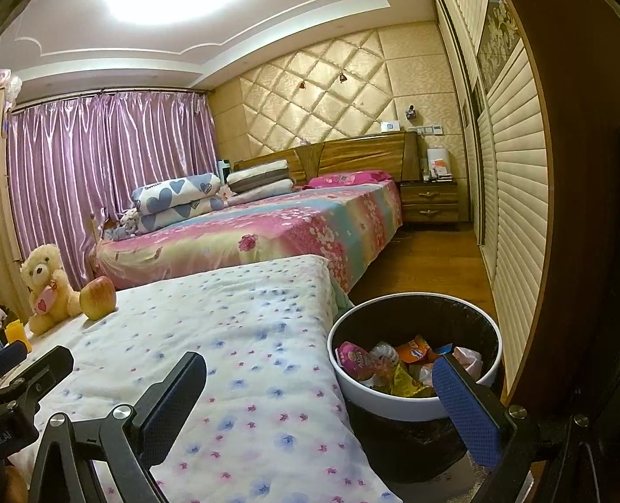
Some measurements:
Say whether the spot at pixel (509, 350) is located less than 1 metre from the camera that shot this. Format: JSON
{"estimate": true}

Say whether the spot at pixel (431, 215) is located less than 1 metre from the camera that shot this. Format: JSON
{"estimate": false}

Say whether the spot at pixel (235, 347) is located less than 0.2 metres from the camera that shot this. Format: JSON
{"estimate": false}

